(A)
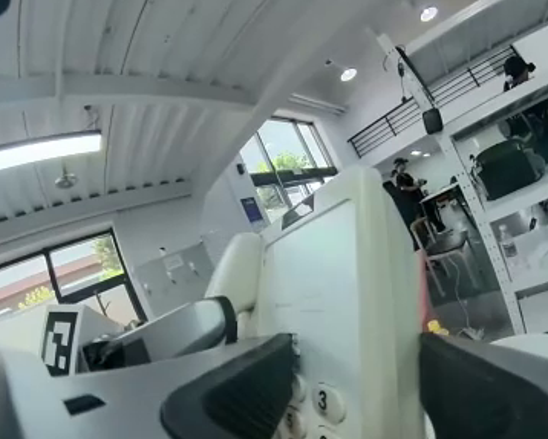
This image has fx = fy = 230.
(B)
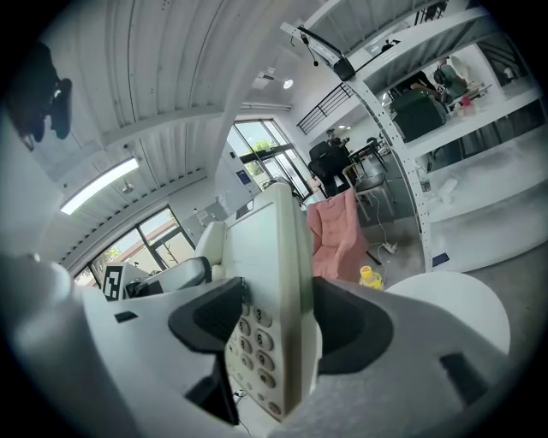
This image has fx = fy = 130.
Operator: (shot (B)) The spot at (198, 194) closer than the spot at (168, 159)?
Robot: No
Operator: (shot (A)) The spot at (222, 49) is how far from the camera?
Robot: 1.69 meters
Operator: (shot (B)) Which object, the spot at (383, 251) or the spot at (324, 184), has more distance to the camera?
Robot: The spot at (324, 184)
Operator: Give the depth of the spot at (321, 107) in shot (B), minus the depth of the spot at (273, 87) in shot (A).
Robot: 3.07 meters
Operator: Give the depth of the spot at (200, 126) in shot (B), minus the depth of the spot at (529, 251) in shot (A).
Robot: 1.08 meters
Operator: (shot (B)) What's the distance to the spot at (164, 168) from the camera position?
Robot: 1.99 meters
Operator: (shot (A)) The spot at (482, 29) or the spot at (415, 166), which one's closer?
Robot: The spot at (482, 29)
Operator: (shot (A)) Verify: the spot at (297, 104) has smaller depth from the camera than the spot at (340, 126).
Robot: Yes
